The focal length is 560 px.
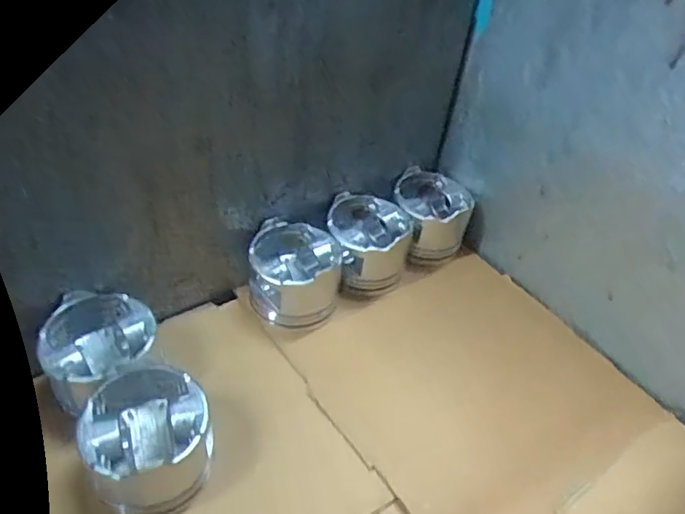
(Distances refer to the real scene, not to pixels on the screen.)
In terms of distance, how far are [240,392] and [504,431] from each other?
275 mm

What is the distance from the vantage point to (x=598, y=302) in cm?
65.4

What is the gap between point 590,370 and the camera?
0.643 meters

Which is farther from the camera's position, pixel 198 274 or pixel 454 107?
pixel 454 107

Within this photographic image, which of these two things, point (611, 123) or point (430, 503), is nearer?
point (430, 503)

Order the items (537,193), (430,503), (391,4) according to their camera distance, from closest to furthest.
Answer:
(430,503) → (391,4) → (537,193)

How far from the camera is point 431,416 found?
585 mm

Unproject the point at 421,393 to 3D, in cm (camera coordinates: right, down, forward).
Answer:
(8.6, 14.9, 60.8)

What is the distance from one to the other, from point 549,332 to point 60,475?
21.63 inches

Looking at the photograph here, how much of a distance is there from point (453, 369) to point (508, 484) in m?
0.145

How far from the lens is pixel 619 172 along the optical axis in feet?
1.905

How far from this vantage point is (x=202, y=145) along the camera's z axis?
548 mm

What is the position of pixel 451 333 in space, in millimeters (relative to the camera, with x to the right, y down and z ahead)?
(134, 95, 686)

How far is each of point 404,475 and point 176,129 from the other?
38.8 cm

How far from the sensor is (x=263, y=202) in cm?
64.3

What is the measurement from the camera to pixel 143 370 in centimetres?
49.3

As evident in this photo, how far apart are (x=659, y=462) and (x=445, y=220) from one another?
0.351m

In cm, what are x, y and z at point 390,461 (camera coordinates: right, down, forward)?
(4.6, 19.6, 53.3)

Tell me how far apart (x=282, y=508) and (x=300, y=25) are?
0.514m

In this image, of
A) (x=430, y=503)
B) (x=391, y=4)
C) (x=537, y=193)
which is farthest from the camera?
(x=537, y=193)

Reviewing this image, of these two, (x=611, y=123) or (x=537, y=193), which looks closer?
(x=611, y=123)

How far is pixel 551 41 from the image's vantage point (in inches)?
23.29

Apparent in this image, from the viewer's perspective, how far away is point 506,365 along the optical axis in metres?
0.652
